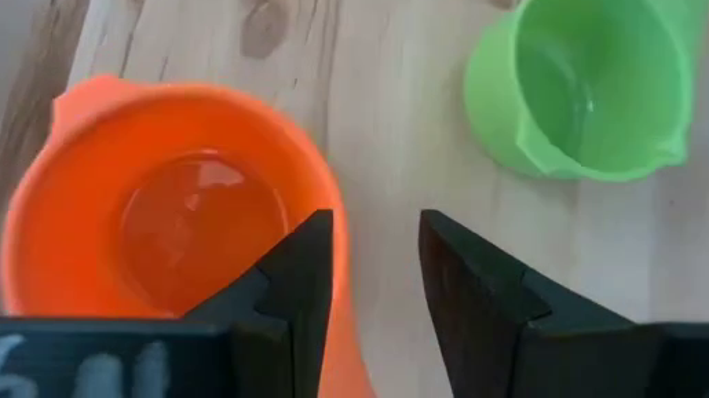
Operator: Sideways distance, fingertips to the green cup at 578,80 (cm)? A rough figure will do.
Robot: right 10
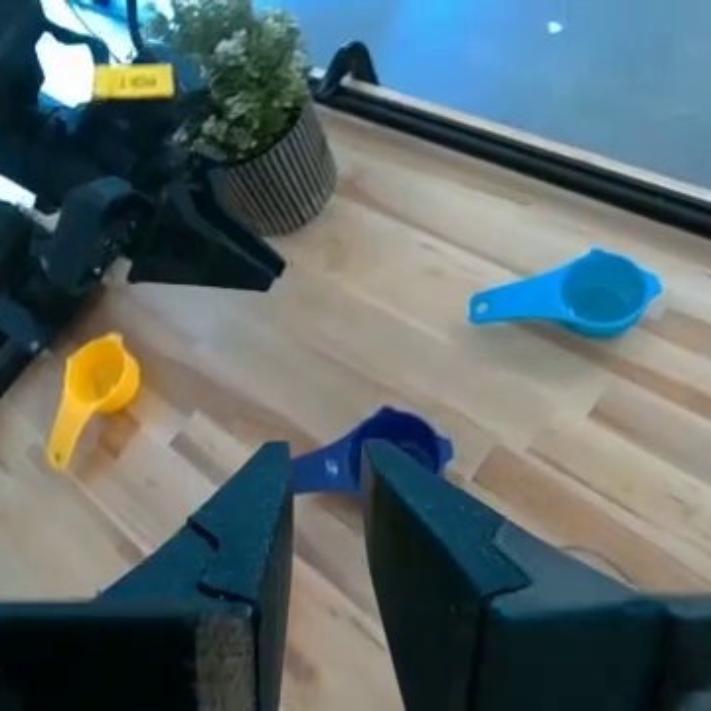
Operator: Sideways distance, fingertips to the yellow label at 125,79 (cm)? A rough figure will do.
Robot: left 9
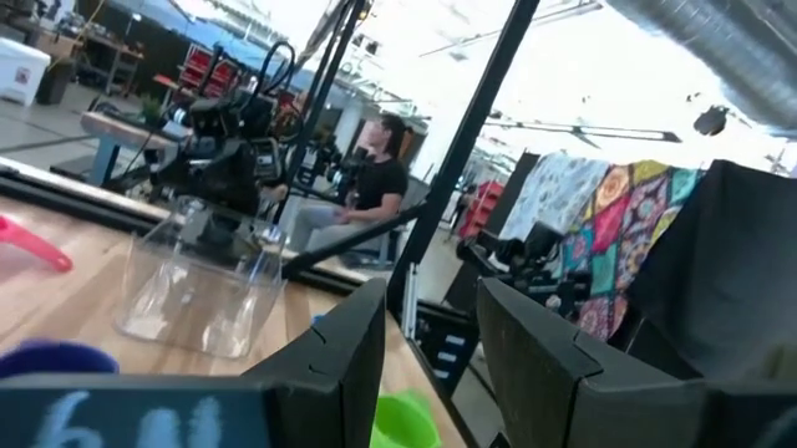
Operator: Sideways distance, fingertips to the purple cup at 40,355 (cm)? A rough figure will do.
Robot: left 29
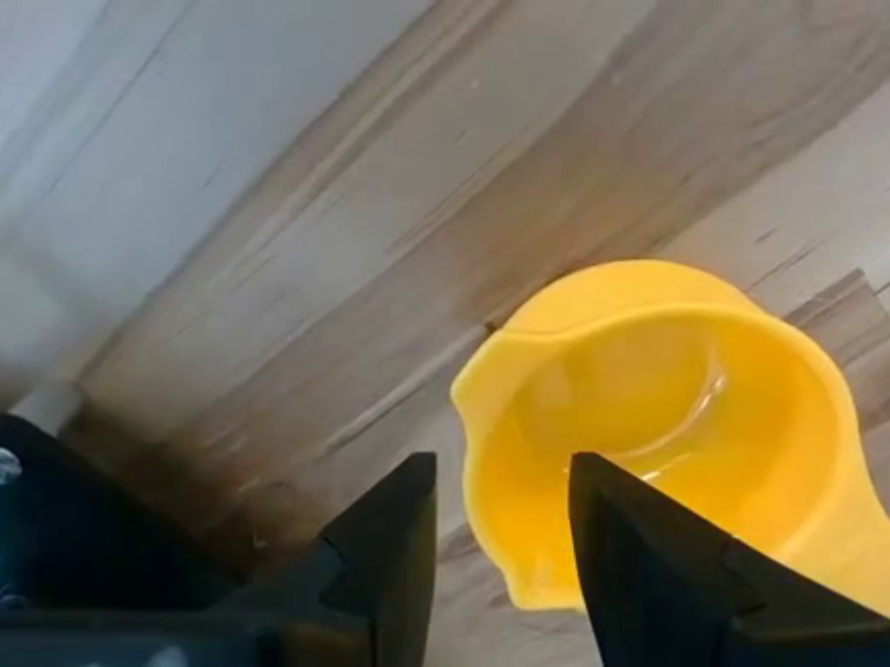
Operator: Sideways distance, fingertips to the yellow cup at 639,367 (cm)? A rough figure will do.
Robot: right 3
